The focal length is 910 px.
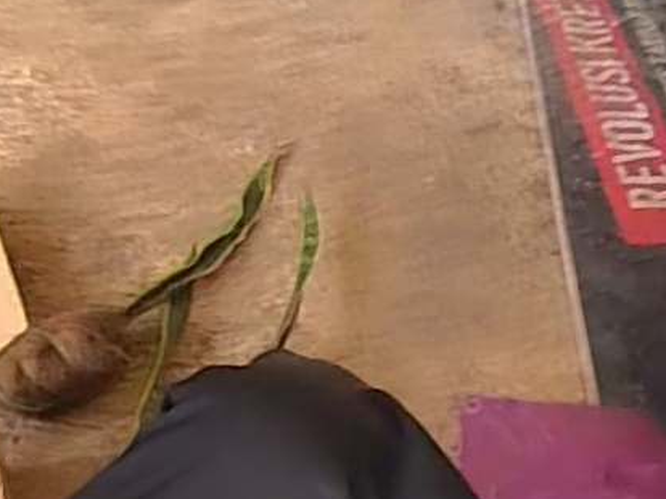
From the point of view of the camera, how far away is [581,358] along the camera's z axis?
39.62 inches

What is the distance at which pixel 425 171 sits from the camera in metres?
1.198

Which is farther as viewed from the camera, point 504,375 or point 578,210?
point 578,210

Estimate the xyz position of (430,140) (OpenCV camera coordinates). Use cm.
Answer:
(13.3, -14.7, 123.5)

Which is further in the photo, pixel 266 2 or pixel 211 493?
pixel 266 2

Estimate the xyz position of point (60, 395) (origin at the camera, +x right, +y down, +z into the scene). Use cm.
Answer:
(-26.1, 14.1, 89.0)

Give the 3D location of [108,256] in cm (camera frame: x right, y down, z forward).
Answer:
(-25.3, 0.9, 105.4)

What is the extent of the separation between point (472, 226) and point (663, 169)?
298 mm

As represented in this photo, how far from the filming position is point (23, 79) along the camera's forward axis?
124.7 cm

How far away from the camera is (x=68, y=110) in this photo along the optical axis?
123.8 cm

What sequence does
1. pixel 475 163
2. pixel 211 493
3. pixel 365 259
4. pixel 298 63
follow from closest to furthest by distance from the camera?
pixel 211 493 → pixel 365 259 → pixel 475 163 → pixel 298 63

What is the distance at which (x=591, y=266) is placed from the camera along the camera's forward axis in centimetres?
109.2

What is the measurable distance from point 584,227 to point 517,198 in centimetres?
9.5

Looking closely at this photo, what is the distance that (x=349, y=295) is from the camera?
3.444ft

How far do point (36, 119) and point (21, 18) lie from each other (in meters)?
0.238

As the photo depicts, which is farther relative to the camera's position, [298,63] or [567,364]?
[298,63]

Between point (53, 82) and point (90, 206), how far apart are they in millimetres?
247

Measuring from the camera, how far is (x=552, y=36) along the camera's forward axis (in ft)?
4.714

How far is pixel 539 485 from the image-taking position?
0.893m

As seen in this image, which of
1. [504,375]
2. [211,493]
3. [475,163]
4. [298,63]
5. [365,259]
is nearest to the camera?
[211,493]

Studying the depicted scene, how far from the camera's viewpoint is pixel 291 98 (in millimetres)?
1290

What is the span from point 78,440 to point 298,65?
66.8 centimetres
